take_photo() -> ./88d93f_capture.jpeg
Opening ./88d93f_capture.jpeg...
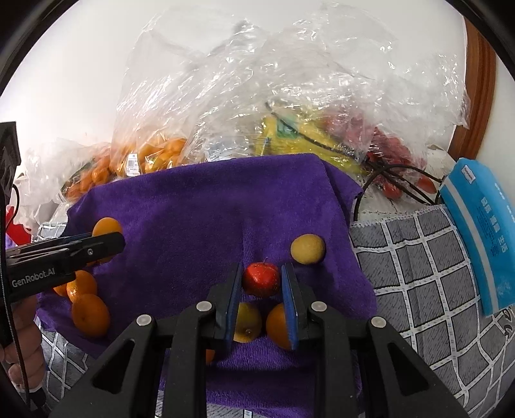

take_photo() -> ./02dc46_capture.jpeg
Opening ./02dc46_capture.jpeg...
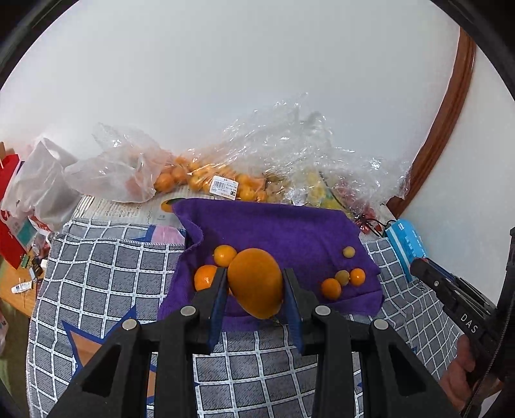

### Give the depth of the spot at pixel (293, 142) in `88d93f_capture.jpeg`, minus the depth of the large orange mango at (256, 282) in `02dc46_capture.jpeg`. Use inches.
4.1 in.

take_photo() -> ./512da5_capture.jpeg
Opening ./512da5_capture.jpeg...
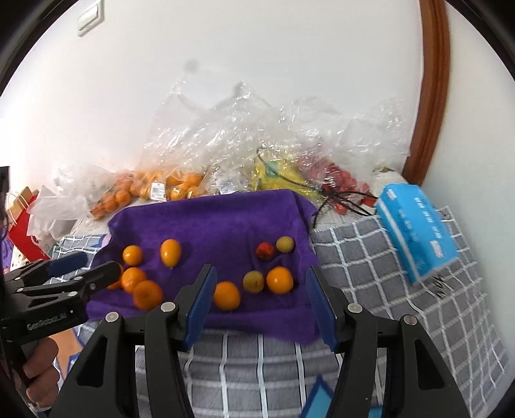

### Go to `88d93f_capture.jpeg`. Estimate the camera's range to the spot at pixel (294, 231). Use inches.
About 6.6 in.

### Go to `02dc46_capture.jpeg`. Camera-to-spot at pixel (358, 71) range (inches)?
About 12.0 in.

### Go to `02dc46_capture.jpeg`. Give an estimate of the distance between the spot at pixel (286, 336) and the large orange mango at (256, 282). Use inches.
About 7.6 in.

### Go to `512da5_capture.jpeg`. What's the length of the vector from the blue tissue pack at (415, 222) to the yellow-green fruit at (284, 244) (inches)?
About 7.7 in.

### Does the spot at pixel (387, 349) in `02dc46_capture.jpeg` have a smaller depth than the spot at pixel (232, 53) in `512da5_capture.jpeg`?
Yep.

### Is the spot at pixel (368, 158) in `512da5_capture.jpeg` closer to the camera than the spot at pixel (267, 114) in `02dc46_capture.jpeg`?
Nope.

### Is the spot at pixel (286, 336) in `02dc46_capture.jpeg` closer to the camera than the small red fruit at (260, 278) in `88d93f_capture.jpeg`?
Nope.

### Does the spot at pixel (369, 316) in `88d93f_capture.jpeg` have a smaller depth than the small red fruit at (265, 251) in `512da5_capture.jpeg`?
Yep.

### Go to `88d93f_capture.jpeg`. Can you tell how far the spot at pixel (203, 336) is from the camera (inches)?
About 2.5 in.

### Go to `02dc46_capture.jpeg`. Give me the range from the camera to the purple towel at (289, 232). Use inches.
About 14.9 in.

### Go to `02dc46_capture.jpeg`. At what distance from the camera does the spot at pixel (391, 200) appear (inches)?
About 25.1 in.

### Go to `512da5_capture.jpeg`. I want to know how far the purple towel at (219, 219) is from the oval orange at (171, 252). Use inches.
About 4.1 in.

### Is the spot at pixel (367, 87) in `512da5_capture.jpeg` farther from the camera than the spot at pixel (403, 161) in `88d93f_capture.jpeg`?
Yep.

